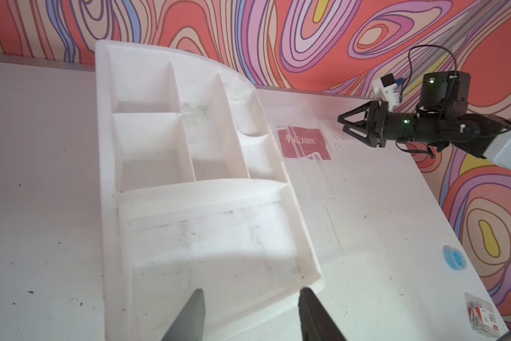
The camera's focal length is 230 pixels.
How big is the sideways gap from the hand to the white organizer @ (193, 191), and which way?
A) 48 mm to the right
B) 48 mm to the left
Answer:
B)
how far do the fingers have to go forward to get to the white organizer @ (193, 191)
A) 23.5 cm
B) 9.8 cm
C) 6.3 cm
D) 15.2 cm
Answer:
B)
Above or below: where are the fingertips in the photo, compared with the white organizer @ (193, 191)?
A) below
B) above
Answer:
A)
